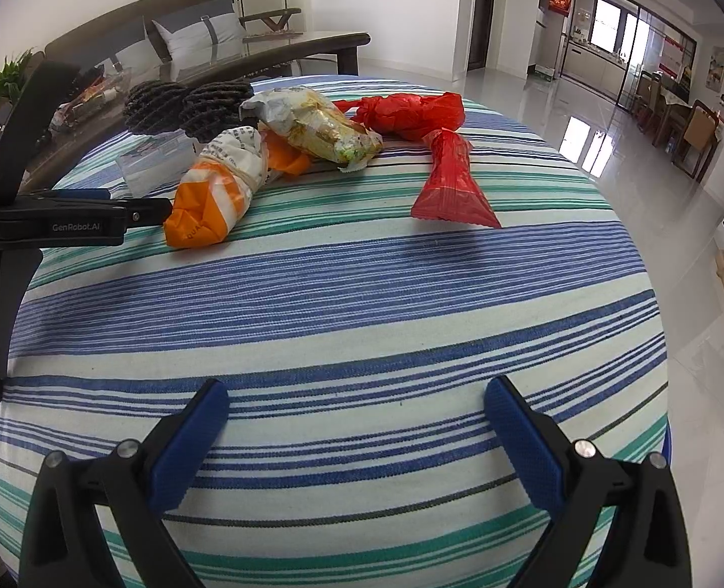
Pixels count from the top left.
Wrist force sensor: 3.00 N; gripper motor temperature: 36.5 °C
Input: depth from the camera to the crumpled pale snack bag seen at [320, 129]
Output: around 6.2 inches
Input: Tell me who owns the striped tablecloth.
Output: I can't tell from the photo who owns the tablecloth.
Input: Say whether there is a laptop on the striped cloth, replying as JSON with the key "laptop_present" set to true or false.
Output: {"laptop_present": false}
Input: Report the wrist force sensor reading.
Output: The wrist force sensor reads 3.00 N.
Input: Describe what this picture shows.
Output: Crumpled wrappers and a few other items lie on a table with a striped cloth in a home, with black and blue gripper jaws in the foreground.
